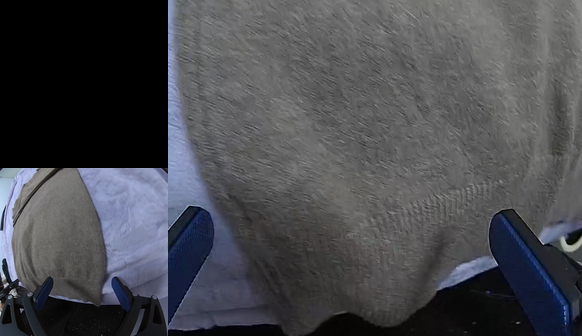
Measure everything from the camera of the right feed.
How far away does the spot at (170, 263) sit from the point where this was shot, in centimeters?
I'd estimate 7.9 centimeters.

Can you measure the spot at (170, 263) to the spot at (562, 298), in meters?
Just about 0.105 meters.

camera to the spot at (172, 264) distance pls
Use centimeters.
8.1 centimeters, roughly.

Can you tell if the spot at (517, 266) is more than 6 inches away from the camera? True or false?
False

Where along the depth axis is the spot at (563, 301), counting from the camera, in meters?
Its depth is about 0.068 meters.

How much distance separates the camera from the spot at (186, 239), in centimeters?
Roughly 9.0 centimeters from the viewpoint.

